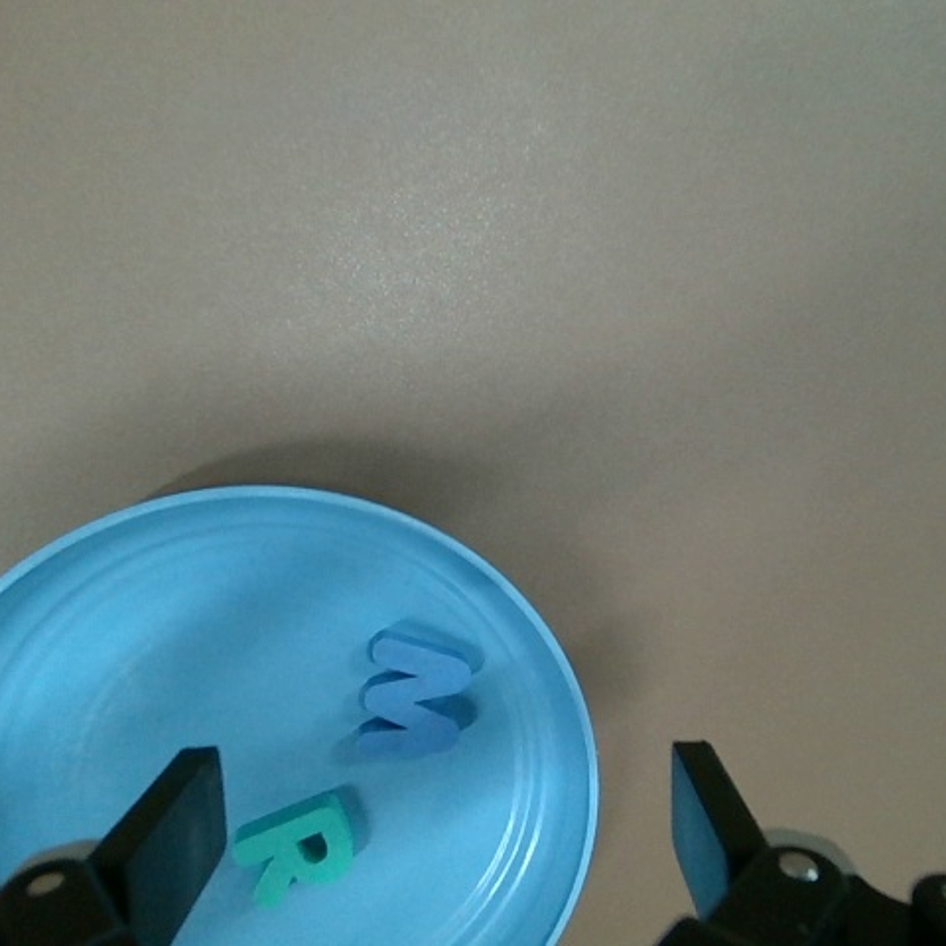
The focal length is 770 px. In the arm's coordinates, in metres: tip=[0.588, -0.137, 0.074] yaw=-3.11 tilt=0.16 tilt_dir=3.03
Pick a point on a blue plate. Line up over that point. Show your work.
Blue plate: pixel (42, 651)
Spot straight below the gripper: (424, 641)
Offset right in the image ≈ -0.109 m
Offset up in the image ≈ 0.004 m
Image right, in the arm's axes = (cos(yaw), sin(yaw)) = (cos(-3.11), sin(-3.11)) = (-1.000, -0.032)
Image up, in the arm's axes = (-sin(yaw), cos(yaw)) = (0.032, -1.000)
Move = offset right · image right + offset up · image up = -0.109 · (-1.000, -0.032) + 0.004 · (0.032, -1.000) = (0.109, -0.001) m
Target = tip + move = (0.588, -0.137) + (0.109, -0.001) = (0.697, -0.138) m
Distance to move = √(0.109² + (-0.001)²) = 0.109 m
Lined up before the move (within 0.02 m)? 0.109 ≥ 0.02, so no
